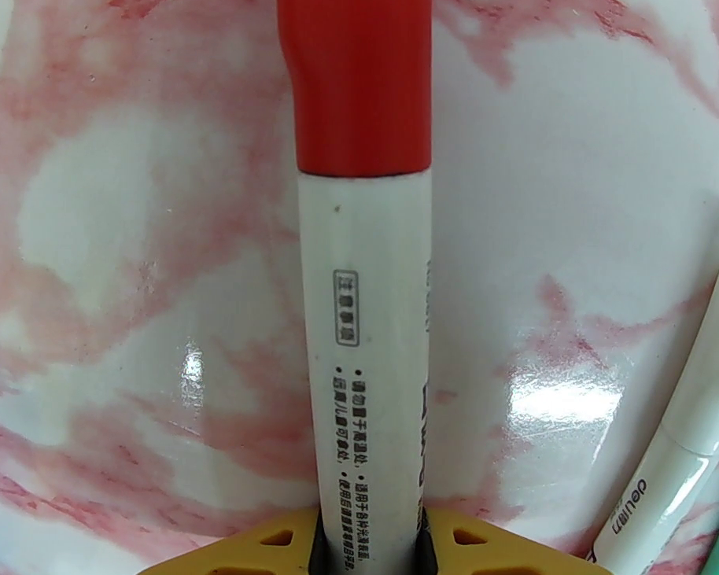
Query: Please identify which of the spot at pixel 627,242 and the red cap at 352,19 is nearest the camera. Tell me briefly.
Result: The red cap at 352,19.
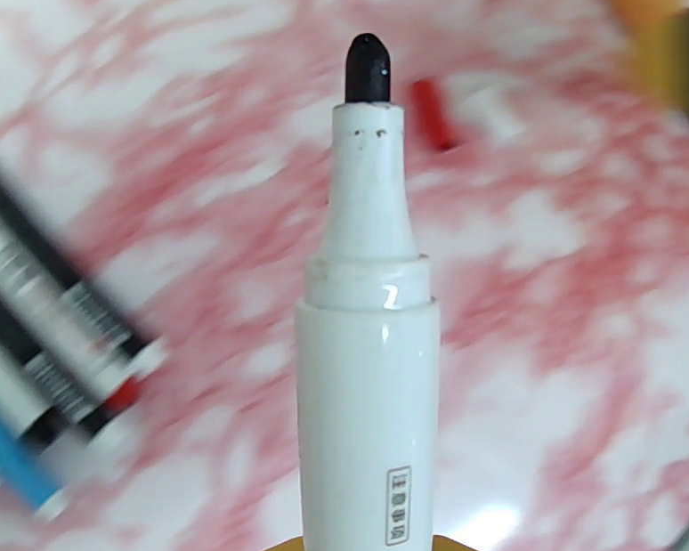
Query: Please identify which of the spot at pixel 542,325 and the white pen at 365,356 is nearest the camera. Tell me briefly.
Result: The white pen at 365,356.
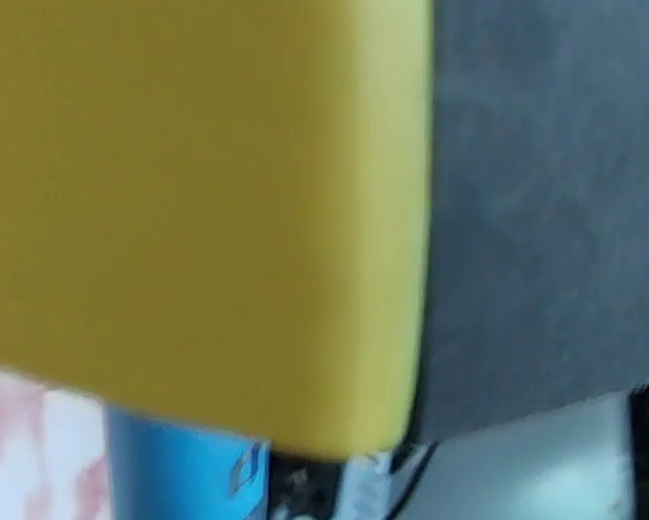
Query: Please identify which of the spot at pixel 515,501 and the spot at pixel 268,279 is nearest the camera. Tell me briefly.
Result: The spot at pixel 268,279.
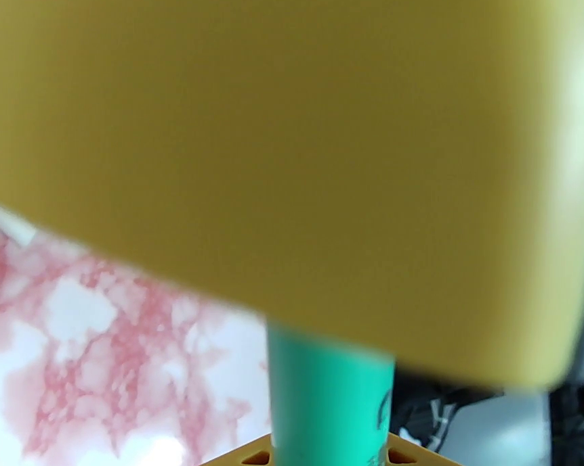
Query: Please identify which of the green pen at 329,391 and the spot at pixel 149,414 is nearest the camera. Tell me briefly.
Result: The green pen at 329,391.
